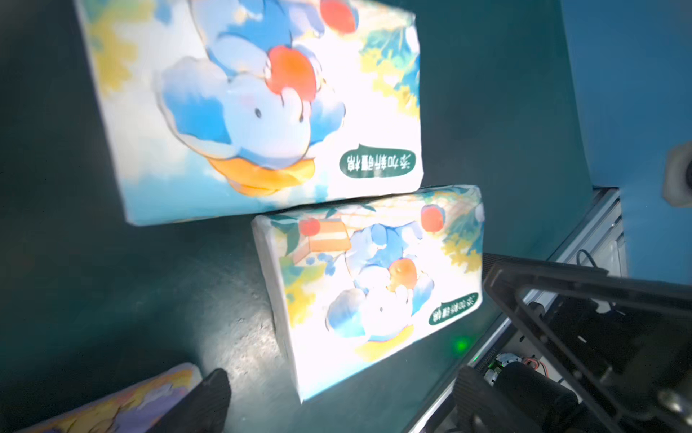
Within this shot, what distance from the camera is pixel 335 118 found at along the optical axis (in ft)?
0.358

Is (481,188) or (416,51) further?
(481,188)

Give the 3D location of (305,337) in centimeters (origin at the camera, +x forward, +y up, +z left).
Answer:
(11.8, -5.1, 1.8)

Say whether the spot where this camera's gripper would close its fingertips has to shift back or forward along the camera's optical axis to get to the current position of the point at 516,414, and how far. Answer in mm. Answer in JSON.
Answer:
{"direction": "back", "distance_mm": 27}

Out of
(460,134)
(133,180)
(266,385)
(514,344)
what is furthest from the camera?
(514,344)

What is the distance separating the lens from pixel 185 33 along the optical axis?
85 mm

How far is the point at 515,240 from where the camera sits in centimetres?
27.3

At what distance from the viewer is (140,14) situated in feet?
0.265

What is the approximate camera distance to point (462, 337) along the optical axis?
25.9 centimetres

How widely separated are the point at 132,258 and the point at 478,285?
0.214 metres

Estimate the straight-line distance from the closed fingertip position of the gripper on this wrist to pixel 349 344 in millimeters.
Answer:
34

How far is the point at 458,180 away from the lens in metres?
0.225

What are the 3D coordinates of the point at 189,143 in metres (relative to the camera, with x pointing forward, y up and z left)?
(0.090, 0.028, 0.057)

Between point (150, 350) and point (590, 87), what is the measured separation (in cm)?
46.8

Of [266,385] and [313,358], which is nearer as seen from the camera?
[313,358]

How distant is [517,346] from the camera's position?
0.929 ft

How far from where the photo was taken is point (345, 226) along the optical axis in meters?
0.121

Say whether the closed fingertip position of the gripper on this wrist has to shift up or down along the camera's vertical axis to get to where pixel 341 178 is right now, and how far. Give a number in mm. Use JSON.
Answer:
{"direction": "up", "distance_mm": 72}

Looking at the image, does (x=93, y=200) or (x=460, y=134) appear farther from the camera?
(x=460, y=134)

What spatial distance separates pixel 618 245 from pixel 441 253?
1.306 feet

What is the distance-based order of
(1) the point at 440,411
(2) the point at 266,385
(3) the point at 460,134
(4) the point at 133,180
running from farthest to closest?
(1) the point at 440,411 → (3) the point at 460,134 → (2) the point at 266,385 → (4) the point at 133,180

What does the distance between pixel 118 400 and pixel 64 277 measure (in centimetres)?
6.7

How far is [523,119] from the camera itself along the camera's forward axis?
0.250 m

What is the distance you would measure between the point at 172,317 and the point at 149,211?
8.7 cm

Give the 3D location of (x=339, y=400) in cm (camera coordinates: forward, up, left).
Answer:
(20.5, -13.9, 0.3)

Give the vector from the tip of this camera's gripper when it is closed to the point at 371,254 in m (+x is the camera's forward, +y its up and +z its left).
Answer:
(0.032, 0.036, -0.014)

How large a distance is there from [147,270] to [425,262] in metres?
0.160
